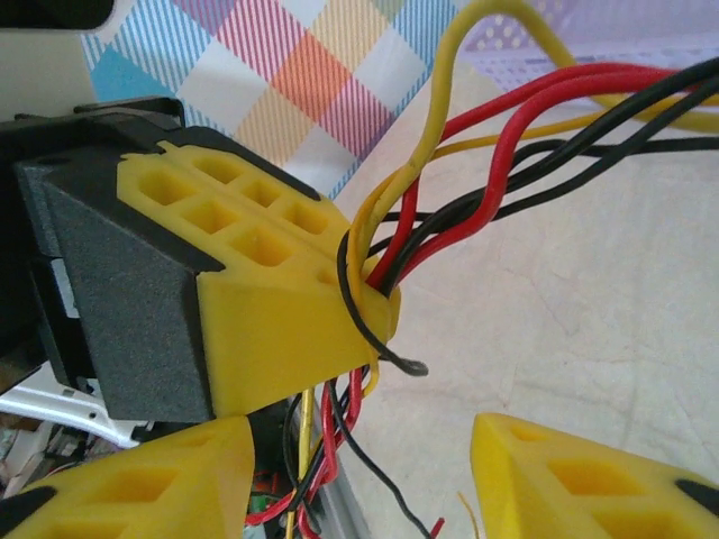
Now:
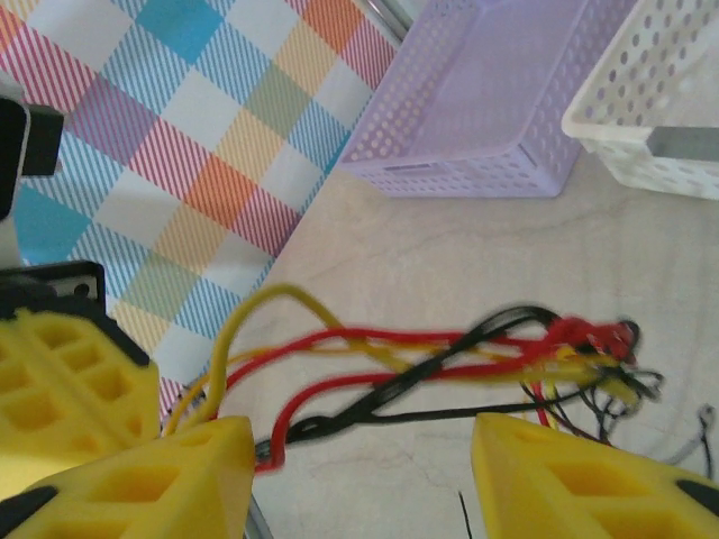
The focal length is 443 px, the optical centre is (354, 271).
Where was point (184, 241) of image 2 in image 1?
[268, 130]
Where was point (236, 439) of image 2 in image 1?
on the gripper
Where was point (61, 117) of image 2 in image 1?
moved
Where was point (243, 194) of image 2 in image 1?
[335, 84]
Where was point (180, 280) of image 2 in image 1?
hidden
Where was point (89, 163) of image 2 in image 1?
[175, 28]
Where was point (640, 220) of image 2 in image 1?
out of view
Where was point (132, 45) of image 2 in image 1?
out of view
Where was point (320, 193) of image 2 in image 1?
[422, 91]
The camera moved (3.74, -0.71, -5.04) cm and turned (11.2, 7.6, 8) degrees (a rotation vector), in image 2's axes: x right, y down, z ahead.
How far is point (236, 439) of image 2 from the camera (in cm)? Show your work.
In image 1: it moves with the camera, so can't triangulate
Depth by eye ≈ 8.3 cm
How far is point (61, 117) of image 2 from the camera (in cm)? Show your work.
In image 1: it moved, so can't triangulate
Depth by eye ≈ 13.7 cm
